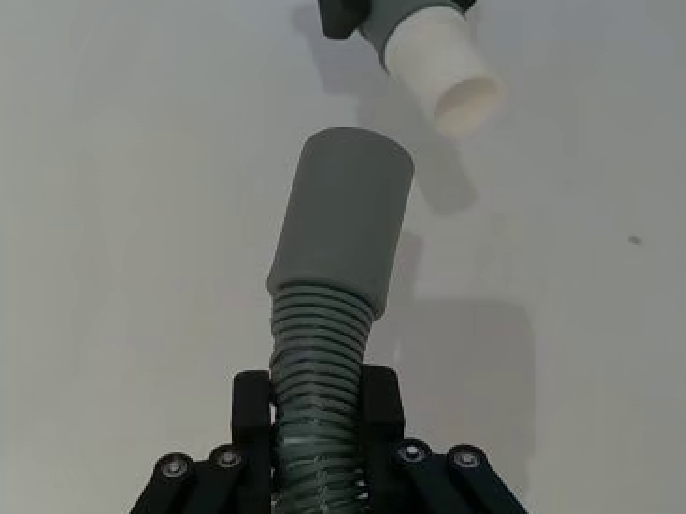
Along the camera's viewing axis, the spot at pixel (509, 400) is 300 mm out.
The camera depth at the spot at pixel (285, 273) is 167 mm.
The distance from the spot at pixel (118, 320) to the spot at pixel (285, 273) is 152 mm.
The spot at pixel (118, 320) and the spot at pixel (533, 71) differ in depth, and the closer of them is the spot at pixel (118, 320).
